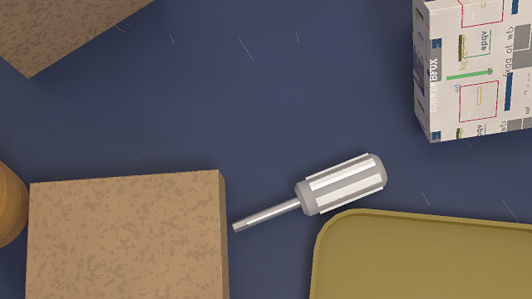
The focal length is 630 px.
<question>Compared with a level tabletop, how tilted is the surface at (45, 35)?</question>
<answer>90°</answer>
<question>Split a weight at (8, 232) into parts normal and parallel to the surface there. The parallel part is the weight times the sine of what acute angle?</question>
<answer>82°</answer>
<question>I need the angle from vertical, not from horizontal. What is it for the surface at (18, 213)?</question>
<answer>7°</answer>
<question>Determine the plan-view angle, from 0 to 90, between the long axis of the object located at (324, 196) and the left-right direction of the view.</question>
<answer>21°</answer>
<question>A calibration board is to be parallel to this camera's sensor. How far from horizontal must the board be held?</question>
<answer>16°</answer>
